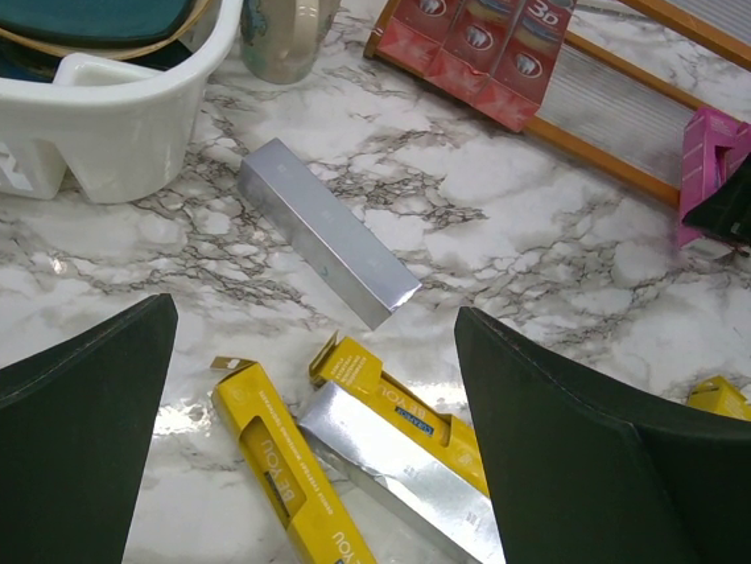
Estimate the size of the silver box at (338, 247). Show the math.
Actual size ≈ 16.6 cm
Edges: (248, 155), (397, 307)
Apparent size = √((397 − 248)² + (307 − 155)²) = 213 px
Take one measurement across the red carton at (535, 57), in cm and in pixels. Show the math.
Actual size ≈ 5.4 cm
Edges: (506, 44), (554, 67)
Apparent size = √((554 − 506)² + (67 − 44)²) = 53 px
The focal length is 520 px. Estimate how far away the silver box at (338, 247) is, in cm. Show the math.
Depth = focal length × actual size / apparent size = 520 × 16.6 / 213 = 40.5 cm
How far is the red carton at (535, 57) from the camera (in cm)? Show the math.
Depth = focal length × actual size / apparent size = 520 × 5.4 / 53 = 53.0 cm
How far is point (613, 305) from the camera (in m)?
0.495
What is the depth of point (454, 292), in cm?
45.6
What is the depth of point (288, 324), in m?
0.406
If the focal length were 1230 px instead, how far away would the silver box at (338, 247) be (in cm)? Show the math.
Depth = focal length × actual size / apparent size = 1230 × 16.6 / 213 = 95.9 cm
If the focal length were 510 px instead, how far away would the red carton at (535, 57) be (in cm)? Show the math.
Depth = focal length × actual size / apparent size = 510 × 5.4 / 53 = 52.0 cm
